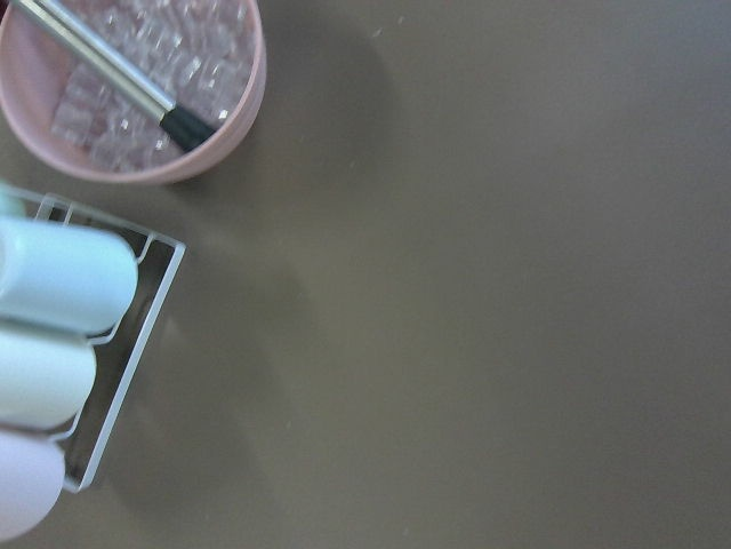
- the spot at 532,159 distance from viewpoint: 40 cm
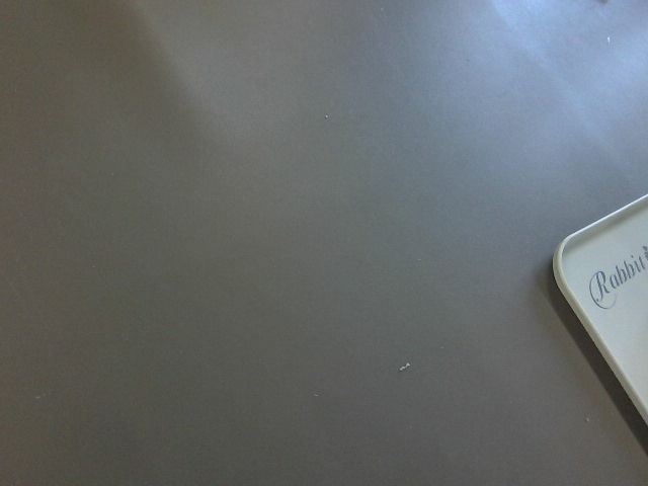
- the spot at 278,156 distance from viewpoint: 34 cm
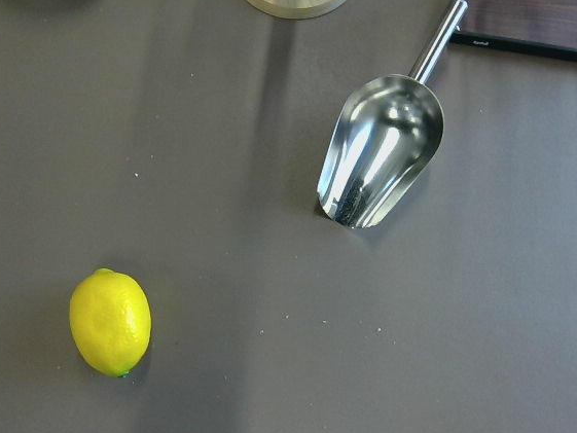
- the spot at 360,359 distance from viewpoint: 44 cm
